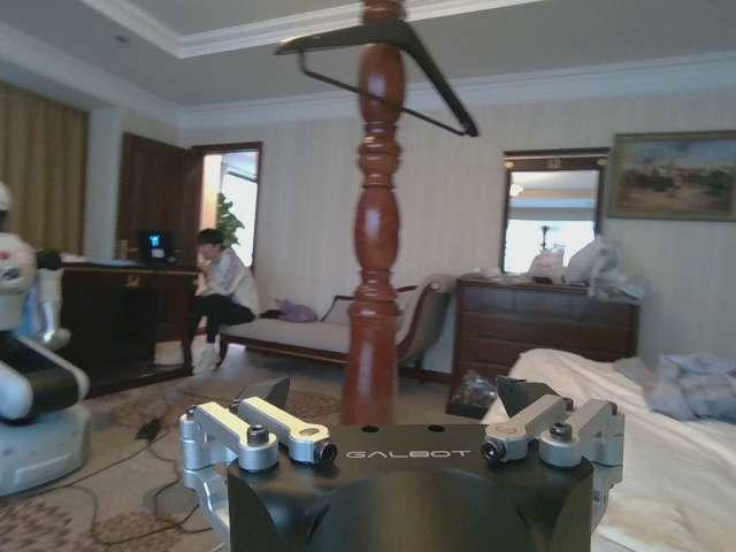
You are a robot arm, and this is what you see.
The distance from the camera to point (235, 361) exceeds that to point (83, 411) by 1.98m.
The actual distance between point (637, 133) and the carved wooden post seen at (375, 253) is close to 3.26m.
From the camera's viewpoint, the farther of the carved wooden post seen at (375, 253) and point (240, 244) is point (240, 244).
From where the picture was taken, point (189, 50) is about 3.48m away.
